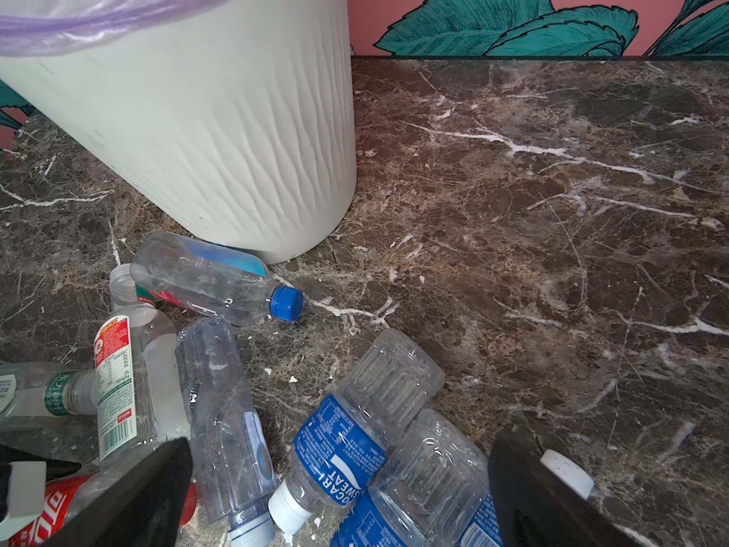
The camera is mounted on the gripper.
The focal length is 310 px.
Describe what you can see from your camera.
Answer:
Several plastic bottles, most of them clear, lie on a dark brown marbled surface with white veins. A large pale container with a purple liner stands behind them, and a pink wall with teal leaves shows at the back. Dark gripper fingers reach in from the bottom edge.
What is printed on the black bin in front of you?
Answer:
The bin is white rather than black, and its visible side has a wavy ridged texture with no print.
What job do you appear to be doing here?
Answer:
Probably picking up plastic bottles for the bin.
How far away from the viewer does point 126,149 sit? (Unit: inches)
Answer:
about 7.2 in
